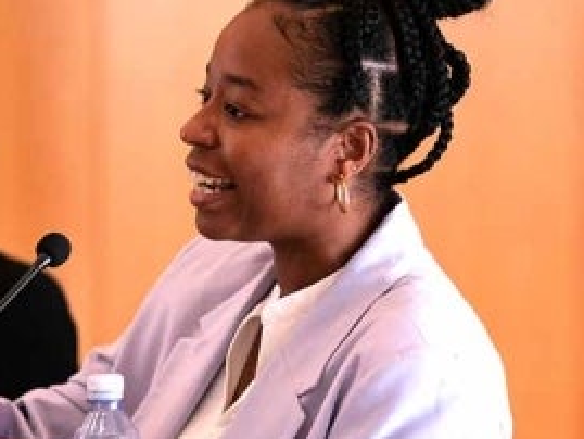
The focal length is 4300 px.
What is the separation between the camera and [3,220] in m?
10.0

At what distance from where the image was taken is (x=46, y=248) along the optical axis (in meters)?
4.77

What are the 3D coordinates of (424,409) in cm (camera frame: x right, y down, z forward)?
(15, 22, 493)

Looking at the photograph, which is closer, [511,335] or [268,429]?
[268,429]

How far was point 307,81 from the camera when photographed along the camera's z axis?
17.5ft

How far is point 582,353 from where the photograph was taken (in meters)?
9.30

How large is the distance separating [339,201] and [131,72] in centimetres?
457

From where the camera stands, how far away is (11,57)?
10028 millimetres

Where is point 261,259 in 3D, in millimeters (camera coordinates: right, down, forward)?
(-41, 55, 5859)

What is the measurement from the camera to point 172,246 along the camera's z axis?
9.93 m

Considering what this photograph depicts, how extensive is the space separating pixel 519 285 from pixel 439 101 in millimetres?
4009

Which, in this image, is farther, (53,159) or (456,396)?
(53,159)

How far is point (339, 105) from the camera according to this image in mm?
5340

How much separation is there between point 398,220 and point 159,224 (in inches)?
179

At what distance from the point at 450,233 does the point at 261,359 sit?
4.06 metres

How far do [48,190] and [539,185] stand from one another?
127 cm

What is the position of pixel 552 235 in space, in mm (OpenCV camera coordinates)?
(567, 35, 9355)

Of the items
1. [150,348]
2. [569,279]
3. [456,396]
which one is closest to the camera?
[456,396]

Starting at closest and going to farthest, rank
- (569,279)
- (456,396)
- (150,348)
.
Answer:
(456,396) → (150,348) → (569,279)

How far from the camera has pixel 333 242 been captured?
17.8 feet

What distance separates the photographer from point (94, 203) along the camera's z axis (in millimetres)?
9927

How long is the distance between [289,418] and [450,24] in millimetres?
4286

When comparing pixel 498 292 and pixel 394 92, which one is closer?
pixel 394 92
